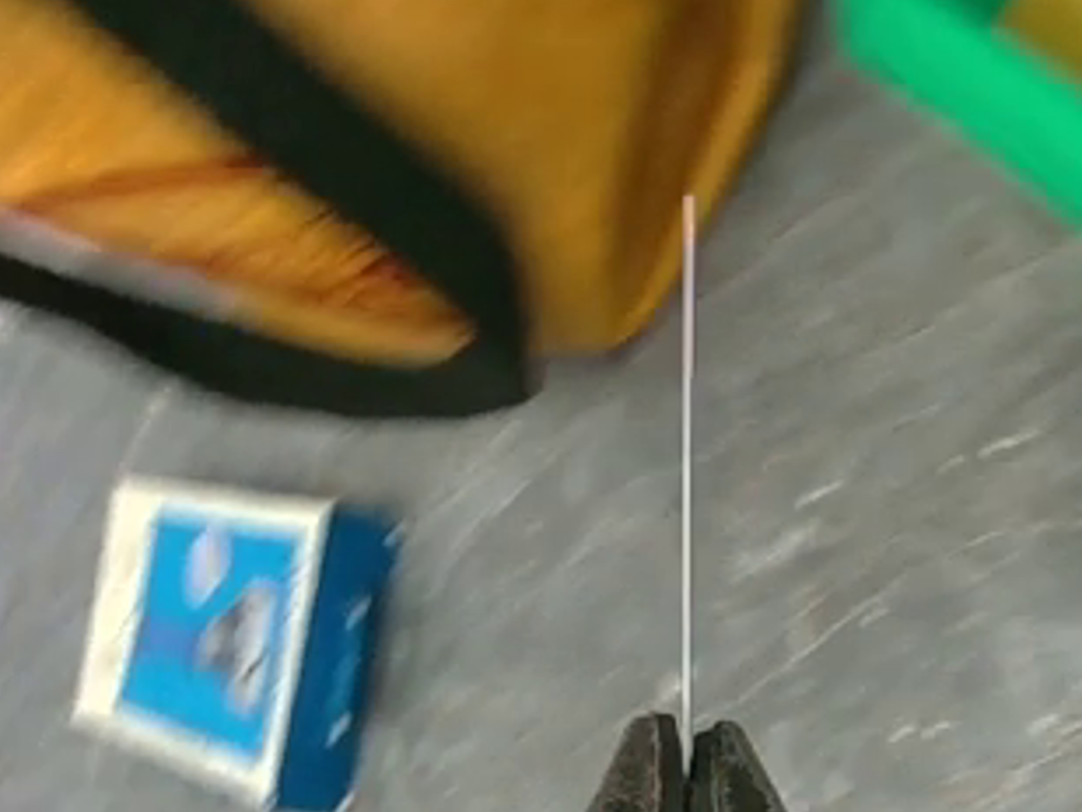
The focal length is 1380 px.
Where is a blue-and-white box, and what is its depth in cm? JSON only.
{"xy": [239, 603], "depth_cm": 54.3}
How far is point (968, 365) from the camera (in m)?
0.361
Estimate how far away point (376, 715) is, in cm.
51.8
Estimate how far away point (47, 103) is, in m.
0.308
